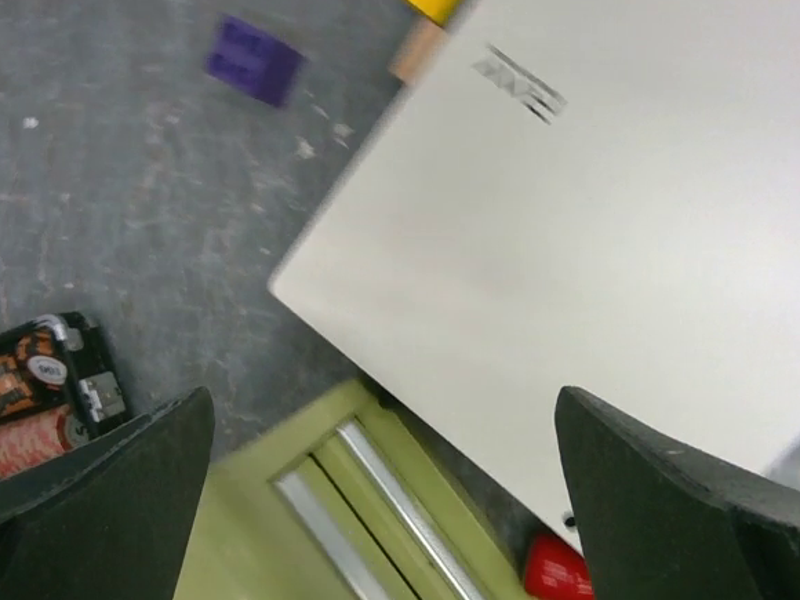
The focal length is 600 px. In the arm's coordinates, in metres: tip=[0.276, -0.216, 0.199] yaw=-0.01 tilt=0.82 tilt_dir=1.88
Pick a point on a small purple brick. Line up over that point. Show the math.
Small purple brick: pixel (254, 61)
Spot straight below the gripper: (482, 331)
Error right in the picture ≈ -0.118 m
Error up in the picture ≈ 0.136 m
Picture right, in the arm's axes = (cos(yaw), sin(yaw)) = (cos(-0.01), sin(-0.01)) = (1.000, -0.010)
Picture up, in the arm's axes = (-sin(yaw), cos(yaw)) = (0.010, 1.000)
Move = error right * picture right + error up * picture up = -0.118 * (1.000, -0.010) + 0.136 * (0.010, 1.000) = (-0.117, 0.137) m
Target = tip + move = (0.276, -0.216) + (-0.117, 0.137) = (0.159, -0.079) m
Distance to move = sqrt((-0.117)^2 + 0.137^2) = 0.180 m
Lined up before moving (within 0.02 m)? 0.180 >= 0.02, so no
